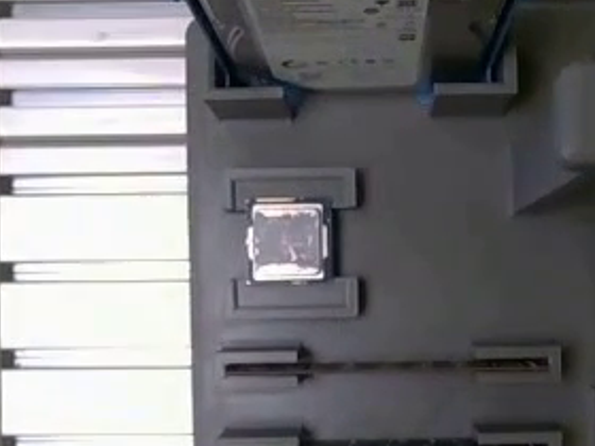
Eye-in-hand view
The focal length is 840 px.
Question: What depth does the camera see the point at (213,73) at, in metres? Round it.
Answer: 0.35 metres

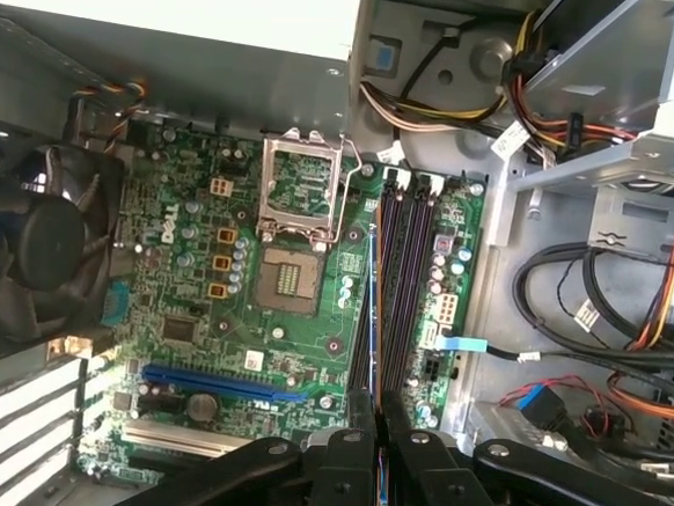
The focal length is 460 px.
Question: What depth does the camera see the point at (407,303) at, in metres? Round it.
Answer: 0.30 metres

